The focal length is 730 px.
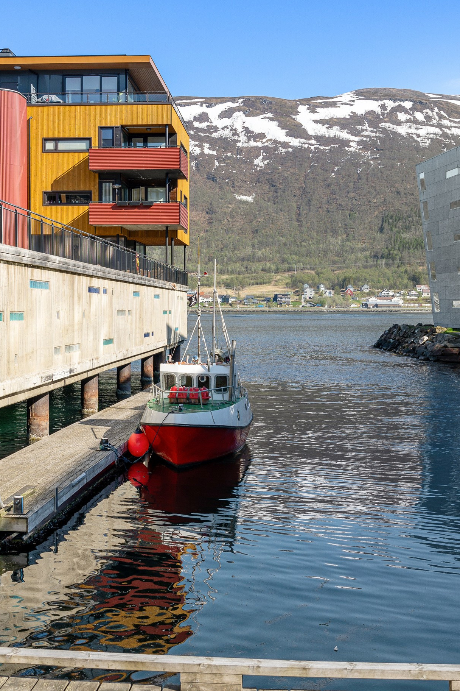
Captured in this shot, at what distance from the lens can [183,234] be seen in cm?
5877

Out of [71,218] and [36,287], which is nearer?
[36,287]

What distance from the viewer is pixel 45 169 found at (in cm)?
4723

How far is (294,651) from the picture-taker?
11501 mm

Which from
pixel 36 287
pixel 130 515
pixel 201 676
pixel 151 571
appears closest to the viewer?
pixel 201 676

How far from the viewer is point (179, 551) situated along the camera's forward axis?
1711cm

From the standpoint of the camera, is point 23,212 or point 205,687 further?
point 23,212

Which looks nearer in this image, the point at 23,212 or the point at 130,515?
the point at 130,515

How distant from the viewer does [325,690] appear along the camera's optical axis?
930 centimetres

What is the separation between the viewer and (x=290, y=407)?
44.5 meters

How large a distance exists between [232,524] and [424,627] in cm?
767

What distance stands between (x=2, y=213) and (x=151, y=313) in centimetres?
2583

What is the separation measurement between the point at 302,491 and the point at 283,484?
3.70 feet

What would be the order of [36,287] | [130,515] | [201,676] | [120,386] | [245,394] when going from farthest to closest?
[120,386] → [245,394] → [36,287] → [130,515] → [201,676]

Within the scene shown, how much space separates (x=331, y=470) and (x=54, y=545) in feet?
40.7

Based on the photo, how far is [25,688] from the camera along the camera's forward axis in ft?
26.0

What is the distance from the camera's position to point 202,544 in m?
17.8

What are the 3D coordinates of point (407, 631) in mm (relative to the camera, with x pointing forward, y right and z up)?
(12534, 3001, -4815)

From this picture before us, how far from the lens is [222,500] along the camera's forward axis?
22.4 m

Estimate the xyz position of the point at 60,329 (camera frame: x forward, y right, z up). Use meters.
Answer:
(26.67, -6.20, 0.57)

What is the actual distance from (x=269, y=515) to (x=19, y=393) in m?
8.66

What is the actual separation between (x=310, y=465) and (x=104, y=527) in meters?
10.7

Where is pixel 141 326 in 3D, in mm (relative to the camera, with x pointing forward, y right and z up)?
(44472, -5376, 1154)
